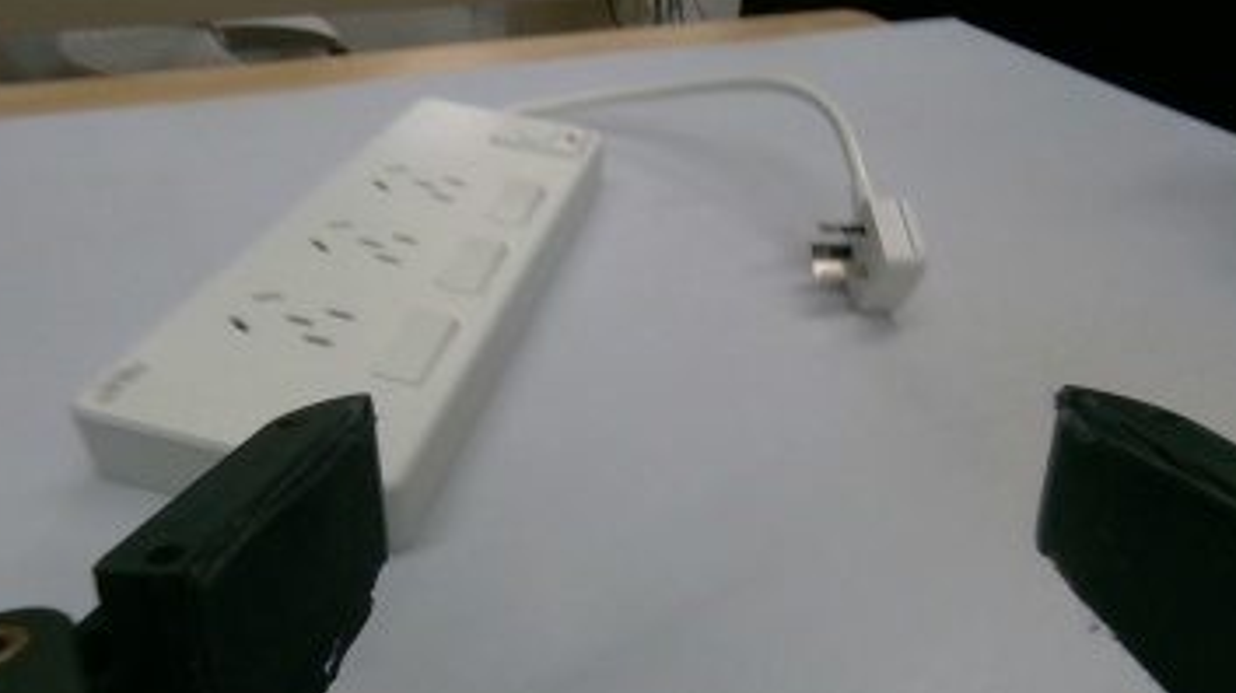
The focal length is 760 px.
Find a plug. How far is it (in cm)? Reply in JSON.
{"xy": [870, 260], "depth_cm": 28.3}
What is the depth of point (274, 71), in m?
0.453
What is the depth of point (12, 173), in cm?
30.3
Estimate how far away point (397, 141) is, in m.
0.306
